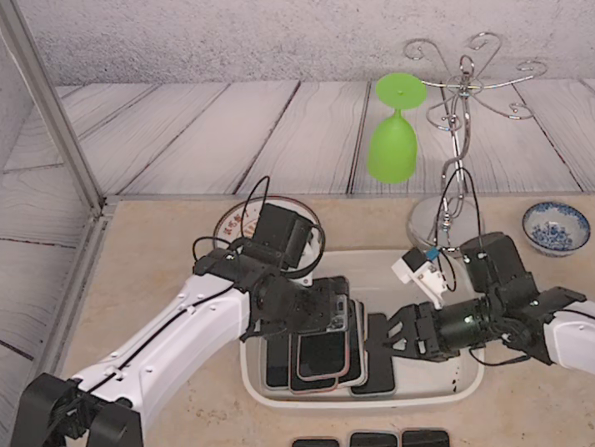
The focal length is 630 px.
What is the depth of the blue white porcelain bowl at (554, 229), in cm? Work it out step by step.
Actual span ≈ 12.2 cm
Edge pixels: (520, 229), (589, 229)
Span in pixels = 589 − 520 = 69 px
Depth = focal length × actual span ÷ span in pixels = 630 × 12.2 ÷ 69 = 111.4 cm
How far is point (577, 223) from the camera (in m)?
1.135
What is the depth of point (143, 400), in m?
0.486
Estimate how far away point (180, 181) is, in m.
1.248
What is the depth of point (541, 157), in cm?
121.0
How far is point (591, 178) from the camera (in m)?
1.251
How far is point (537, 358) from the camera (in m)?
0.677
